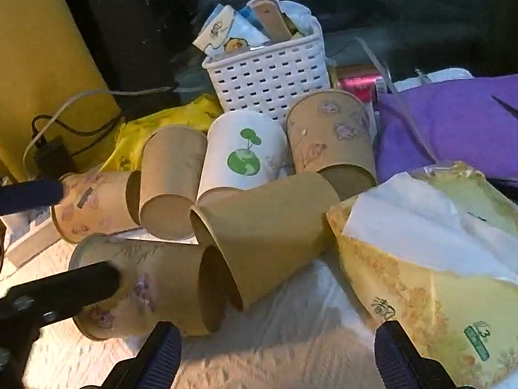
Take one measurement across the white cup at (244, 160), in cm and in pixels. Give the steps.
Actual size ≈ 5.8 cm
Edges: (206, 154), (281, 166)
Size in pixels = √((281 − 206)² + (166 − 154)²) = 76 px
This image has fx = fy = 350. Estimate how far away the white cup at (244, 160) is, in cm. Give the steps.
Depth = focal length × actual size / size in pixels = 350 × 5.8 / 76 = 26.7 cm
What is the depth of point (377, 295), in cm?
15.8
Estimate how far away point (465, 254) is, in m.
0.122
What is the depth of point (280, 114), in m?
0.282
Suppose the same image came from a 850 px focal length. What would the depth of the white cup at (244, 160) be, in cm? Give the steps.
Depth = focal length × actual size / size in pixels = 850 × 5.8 / 76 = 64.9 cm
